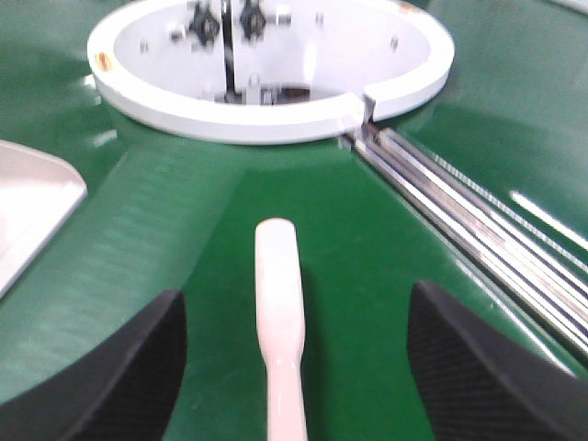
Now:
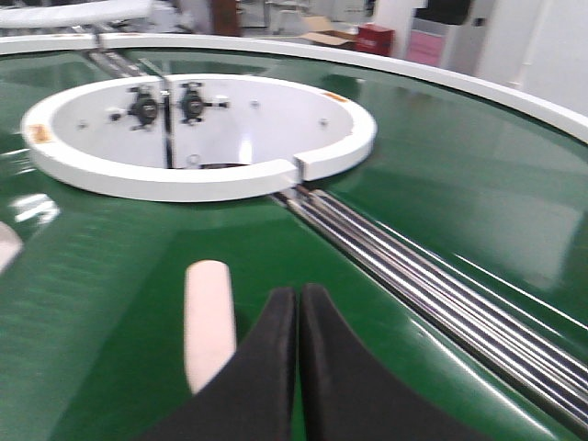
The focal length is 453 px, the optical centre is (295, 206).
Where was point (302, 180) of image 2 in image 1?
[371, 119]
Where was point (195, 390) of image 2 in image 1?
[268, 362]
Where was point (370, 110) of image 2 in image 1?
[446, 26]
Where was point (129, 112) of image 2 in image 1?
[189, 30]
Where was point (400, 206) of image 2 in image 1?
[476, 151]
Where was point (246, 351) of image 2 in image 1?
on the gripper
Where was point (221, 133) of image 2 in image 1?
[283, 52]
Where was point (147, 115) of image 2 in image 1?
[207, 33]
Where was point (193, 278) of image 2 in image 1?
[261, 239]
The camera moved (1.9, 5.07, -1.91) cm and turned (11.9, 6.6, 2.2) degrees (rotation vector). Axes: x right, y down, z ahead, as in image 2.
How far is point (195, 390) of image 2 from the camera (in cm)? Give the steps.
Match in image 1: (268, 362)
Lens distortion: small
Corrected for the turn = (268, 362) rotated by (-11.9, -6.6, -2.2) degrees = (218, 483)
Disparity in y = 483 - 390 = 93 px
Pixels from centre = 483 - 206 = 277 px
Depth = (focal length · move down - pixels from centre · move ahead) / disparity = (453 · 5.07 - 277 · (-1.91)) / 93 = (2296.71 - (-529.07)) / 93 = 2825.78 / 93 = 30.4 cm
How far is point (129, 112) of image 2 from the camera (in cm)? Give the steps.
Match in image 1: (189, 30)
Lens distortion: small
Corrected for the turn = (189, 30) rotated by (-11.9, -6.6, -2.2) degrees = (135, 133)
Disparity in y = 133 - 112 = 21 px
Pixels from centre = 133 - 206 = -73 px
Depth = (focal length · move down - pixels from centre · move ahead) / disparity = (453 · 5.07 - (-73) · (-1.91)) / 21 = (2296.71 - 139.43) / 21 = 2157.28 / 21 = 102.7 cm
